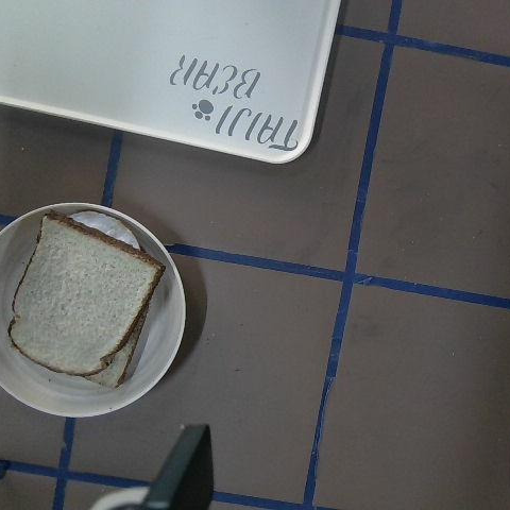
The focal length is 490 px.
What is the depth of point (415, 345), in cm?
49.8
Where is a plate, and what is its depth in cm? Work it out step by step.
Location: (49, 392)
Endpoints: (82, 203), (82, 415)
Apparent size = 415 - 203 = 212 px
Physical size ≈ 20.0 cm
Depth = focal length × physical size / apparent size = 490 × 20.0 / 212 = 46.2 cm
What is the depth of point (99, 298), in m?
0.442
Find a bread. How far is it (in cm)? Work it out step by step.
Location: (87, 286)
Endpoints: (22, 276), (135, 328)
Apparent size = √((135 - 22)² + (328 - 276)²) = 124 px
Physical size ≈ 10.8 cm
Depth = focal length × physical size / apparent size = 490 × 10.8 / 124 = 42.7 cm
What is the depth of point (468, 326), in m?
0.499
